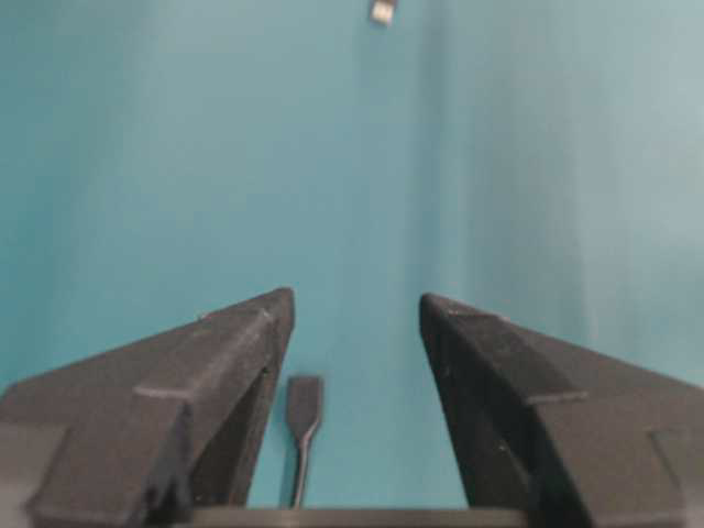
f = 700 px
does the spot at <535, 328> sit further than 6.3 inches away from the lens Yes
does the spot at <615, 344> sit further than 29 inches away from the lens No
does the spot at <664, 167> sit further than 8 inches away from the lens Yes
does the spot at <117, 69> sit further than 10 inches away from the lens Yes
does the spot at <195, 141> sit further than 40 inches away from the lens No
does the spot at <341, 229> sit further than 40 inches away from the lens No
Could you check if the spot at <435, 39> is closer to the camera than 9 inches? No
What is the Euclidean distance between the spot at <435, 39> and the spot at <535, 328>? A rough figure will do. 9 inches
